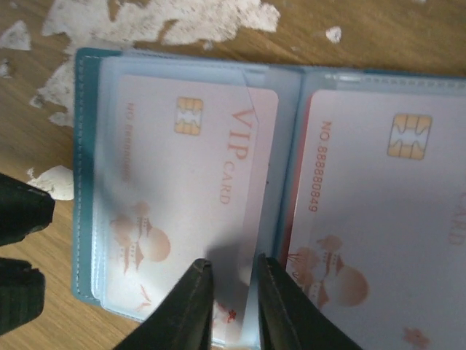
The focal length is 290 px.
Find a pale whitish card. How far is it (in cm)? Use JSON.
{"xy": [193, 144], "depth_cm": 9.2}
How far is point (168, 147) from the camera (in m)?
0.094
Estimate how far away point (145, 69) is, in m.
0.092
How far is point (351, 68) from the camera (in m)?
0.089
